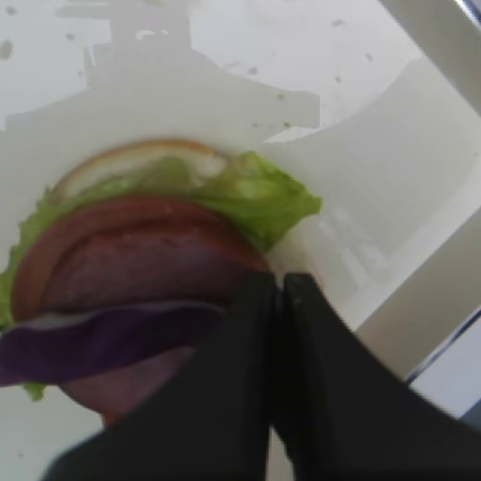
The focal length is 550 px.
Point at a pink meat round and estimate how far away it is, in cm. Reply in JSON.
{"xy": [142, 263], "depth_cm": 12.9}
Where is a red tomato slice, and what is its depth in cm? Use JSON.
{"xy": [35, 269], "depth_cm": 13.6}
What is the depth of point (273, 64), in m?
0.16
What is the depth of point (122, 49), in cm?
14.6
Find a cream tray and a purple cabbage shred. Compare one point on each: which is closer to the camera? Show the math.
Cream tray: pixel (421, 201), depth ≈ 18.3 cm
Purple cabbage shred: pixel (97, 340), depth ≈ 12.5 cm
Compare the depths: 12.5 < 18.3
Closer: purple cabbage shred
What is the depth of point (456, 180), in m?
0.18
